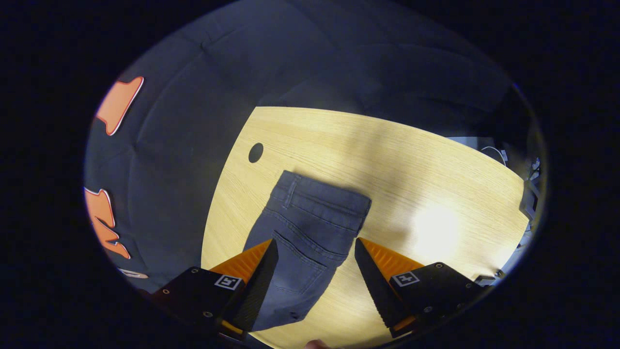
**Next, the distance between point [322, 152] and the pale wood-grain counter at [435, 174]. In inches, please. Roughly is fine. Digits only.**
7

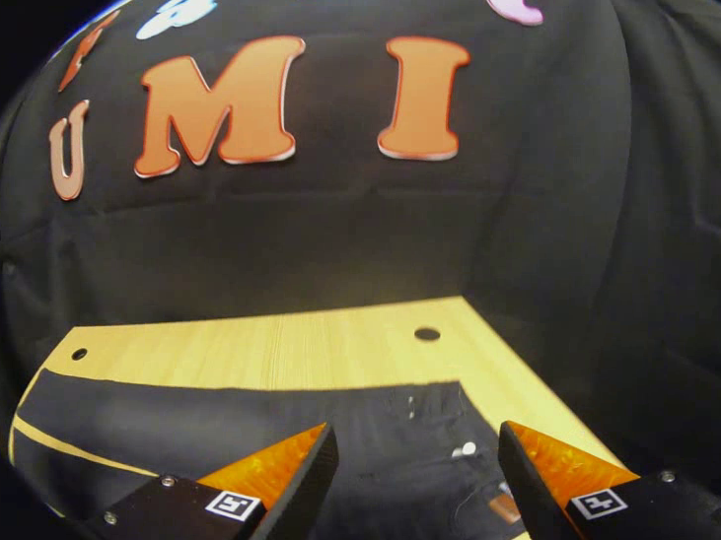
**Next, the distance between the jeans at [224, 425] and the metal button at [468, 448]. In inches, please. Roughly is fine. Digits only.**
13

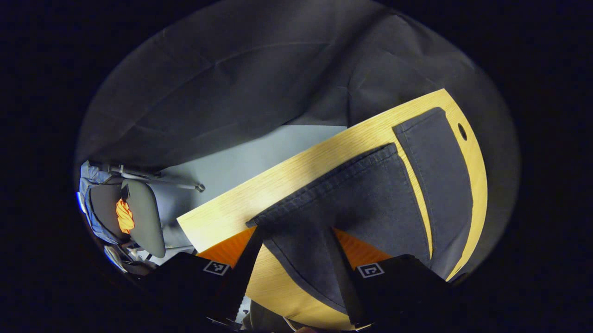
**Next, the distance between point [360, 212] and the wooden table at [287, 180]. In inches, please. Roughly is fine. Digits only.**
4

